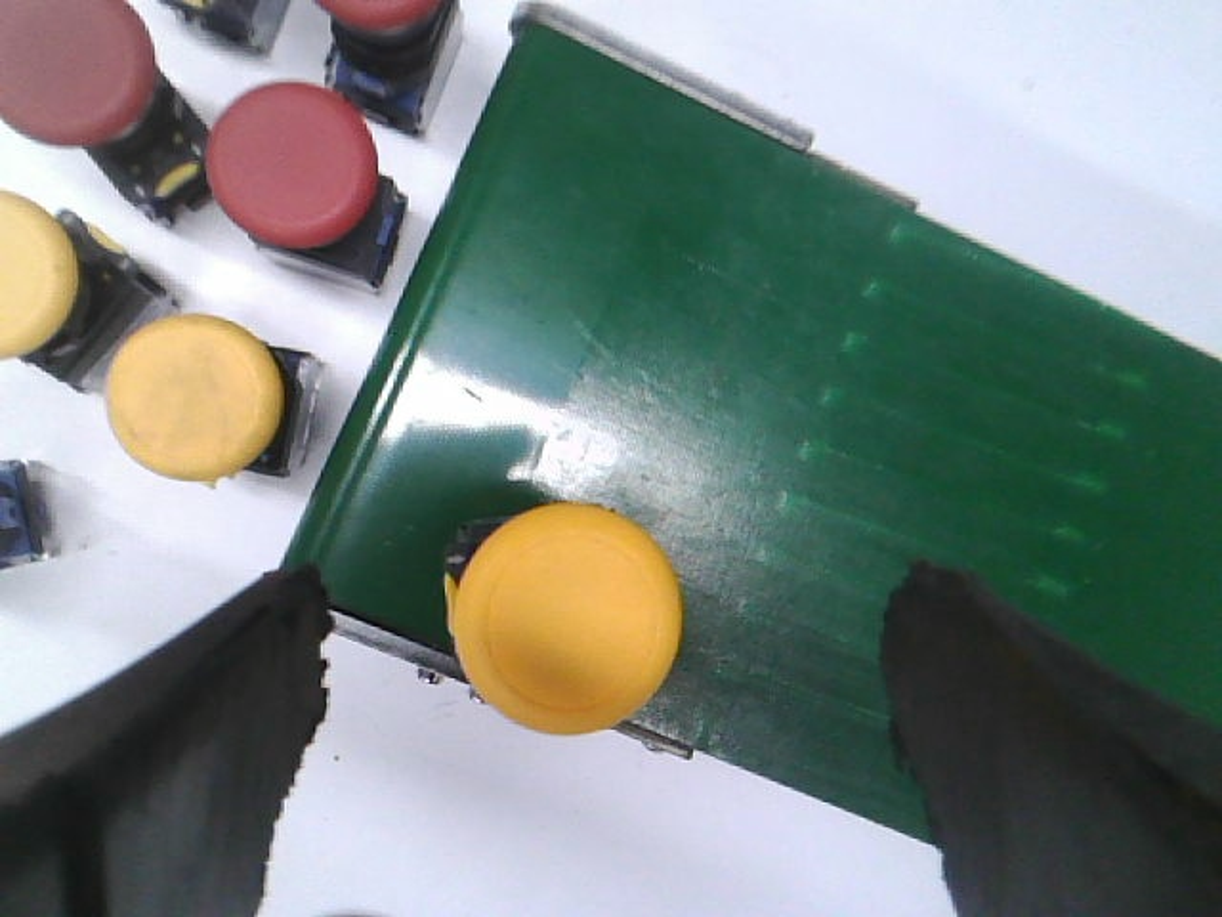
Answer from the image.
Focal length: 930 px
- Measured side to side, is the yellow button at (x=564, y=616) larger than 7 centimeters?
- Nope.
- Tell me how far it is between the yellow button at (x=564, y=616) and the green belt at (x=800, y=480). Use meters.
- Close to 0.090 meters.
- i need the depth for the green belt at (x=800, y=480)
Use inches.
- I'd estimate 9.4 inches.
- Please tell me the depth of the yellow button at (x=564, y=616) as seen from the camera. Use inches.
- Close to 6.8 inches.
